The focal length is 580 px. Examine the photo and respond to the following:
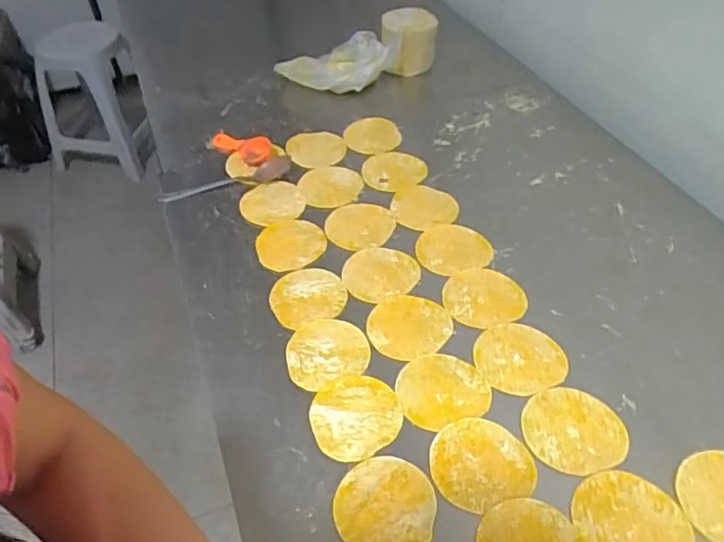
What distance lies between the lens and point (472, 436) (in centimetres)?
50.8

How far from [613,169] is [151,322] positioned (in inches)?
49.92

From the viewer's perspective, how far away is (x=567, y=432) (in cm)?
50.7

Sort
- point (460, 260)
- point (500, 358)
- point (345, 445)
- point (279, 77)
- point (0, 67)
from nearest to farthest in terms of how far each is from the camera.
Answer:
point (345, 445)
point (500, 358)
point (460, 260)
point (279, 77)
point (0, 67)

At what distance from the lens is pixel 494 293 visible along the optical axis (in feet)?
2.04

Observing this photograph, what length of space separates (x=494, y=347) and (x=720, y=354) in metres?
0.21

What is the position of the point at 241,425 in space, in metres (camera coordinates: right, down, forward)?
(-0.110, 0.140, 0.521)

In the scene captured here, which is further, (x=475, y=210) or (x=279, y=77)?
(x=279, y=77)

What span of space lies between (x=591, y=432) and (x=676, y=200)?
332 mm

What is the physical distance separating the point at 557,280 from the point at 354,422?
0.913 ft

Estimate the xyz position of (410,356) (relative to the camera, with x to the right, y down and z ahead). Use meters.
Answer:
(0.047, 0.084, 0.568)

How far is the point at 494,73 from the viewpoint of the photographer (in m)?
0.95

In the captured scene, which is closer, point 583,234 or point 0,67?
point 583,234

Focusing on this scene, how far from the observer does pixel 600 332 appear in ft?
1.94

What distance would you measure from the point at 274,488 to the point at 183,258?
0.31m

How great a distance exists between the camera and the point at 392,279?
2.097ft

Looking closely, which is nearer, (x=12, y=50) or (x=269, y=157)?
(x=269, y=157)

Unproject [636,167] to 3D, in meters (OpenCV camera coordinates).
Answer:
(0.338, -0.128, 0.731)

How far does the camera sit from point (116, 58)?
2134mm

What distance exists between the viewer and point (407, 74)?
96.7cm

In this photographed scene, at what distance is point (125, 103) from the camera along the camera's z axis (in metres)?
2.02

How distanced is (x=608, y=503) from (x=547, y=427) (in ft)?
0.24

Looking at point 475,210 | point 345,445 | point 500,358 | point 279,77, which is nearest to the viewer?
point 345,445
